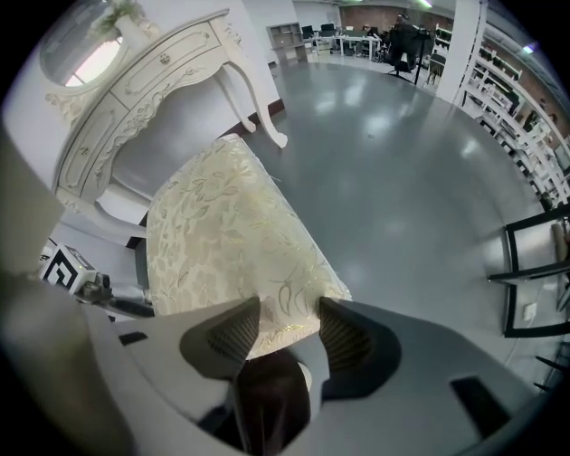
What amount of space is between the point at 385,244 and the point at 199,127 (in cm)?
129.8

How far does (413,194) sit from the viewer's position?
1.608ft

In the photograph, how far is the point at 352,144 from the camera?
0.665 metres

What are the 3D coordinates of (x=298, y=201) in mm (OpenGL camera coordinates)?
(62, 127, -638)

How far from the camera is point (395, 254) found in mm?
448

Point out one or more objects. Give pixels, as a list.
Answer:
- table (145,81)

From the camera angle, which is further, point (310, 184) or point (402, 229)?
point (310, 184)

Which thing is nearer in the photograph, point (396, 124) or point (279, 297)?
point (279, 297)

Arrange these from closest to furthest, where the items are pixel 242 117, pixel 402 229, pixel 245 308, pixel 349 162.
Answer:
pixel 245 308 → pixel 402 229 → pixel 349 162 → pixel 242 117

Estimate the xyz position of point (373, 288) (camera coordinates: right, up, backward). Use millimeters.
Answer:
(334, -227, -437)

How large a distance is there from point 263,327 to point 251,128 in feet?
3.954

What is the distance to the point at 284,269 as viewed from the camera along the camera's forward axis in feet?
0.386

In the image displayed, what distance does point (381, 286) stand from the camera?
1.411 feet

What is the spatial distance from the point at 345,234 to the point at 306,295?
48.3 cm

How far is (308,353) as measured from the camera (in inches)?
15.85

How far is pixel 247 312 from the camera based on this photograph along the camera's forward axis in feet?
0.274

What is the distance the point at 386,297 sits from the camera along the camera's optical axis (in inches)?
16.16

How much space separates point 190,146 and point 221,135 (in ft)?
0.801
